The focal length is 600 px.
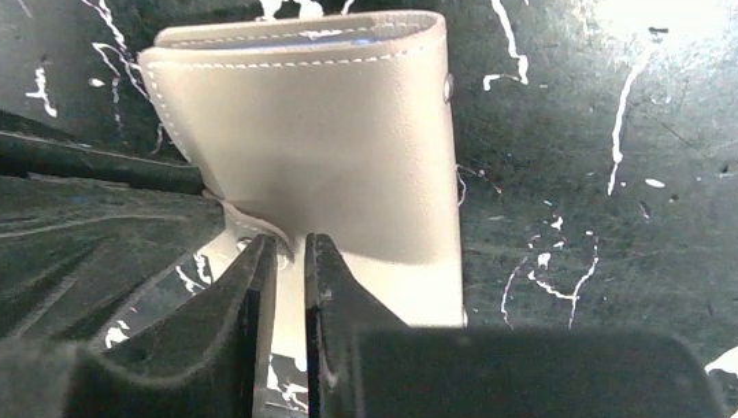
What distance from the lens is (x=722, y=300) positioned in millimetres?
174

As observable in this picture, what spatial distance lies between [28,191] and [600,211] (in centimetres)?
13.6

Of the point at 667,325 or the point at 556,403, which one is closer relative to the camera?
the point at 556,403

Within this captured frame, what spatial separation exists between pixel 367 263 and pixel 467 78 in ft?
0.170

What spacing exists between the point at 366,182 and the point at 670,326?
0.353ft

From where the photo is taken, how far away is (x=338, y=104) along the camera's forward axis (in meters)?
0.126

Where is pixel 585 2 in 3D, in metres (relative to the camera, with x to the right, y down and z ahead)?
(0.046, -0.044, 0.129)

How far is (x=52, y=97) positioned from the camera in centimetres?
16.6

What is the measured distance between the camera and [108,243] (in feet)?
0.420

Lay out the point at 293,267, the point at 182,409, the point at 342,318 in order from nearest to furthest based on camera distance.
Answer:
1. the point at 182,409
2. the point at 342,318
3. the point at 293,267

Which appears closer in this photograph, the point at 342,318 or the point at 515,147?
the point at 342,318

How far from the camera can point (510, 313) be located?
0.190 m

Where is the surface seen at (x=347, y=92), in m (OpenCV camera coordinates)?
(-0.005, -0.024, 0.123)

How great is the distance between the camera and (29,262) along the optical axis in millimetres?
116

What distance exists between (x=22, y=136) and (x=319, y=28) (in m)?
0.070

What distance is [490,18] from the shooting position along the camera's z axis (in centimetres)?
13.4

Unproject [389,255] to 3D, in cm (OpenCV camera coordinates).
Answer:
(0.5, 1.1, 14.8)

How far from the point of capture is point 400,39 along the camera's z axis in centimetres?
11.8

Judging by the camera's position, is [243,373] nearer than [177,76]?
Yes

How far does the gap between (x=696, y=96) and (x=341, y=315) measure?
0.100 m

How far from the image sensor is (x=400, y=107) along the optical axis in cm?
12.3

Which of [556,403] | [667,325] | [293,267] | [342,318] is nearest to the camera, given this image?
[556,403]
